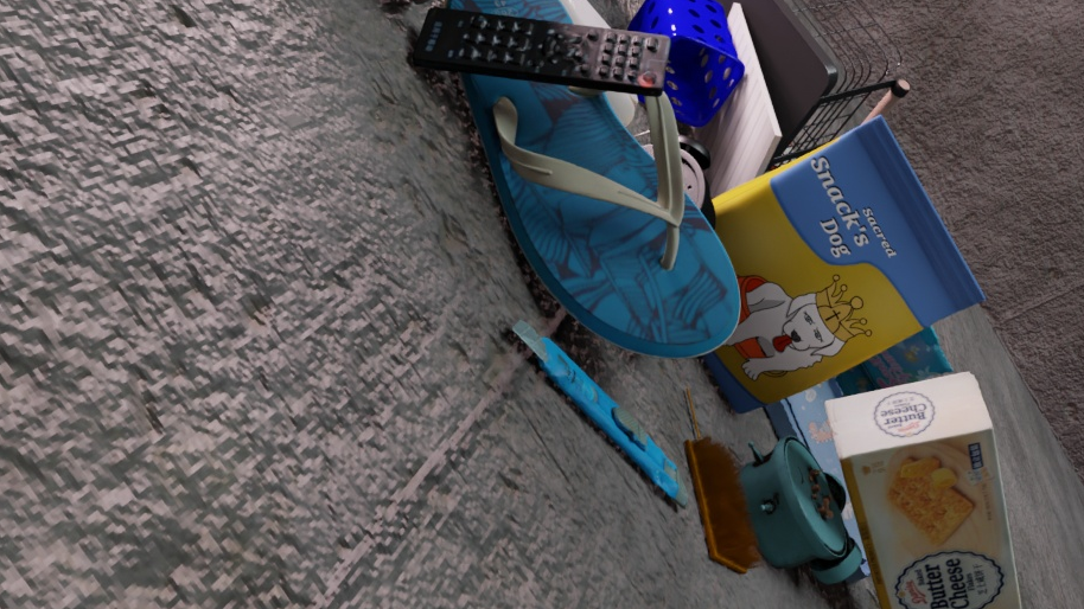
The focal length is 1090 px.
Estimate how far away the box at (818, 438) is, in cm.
93.8
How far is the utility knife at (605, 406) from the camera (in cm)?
62.7
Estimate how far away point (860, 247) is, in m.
0.769
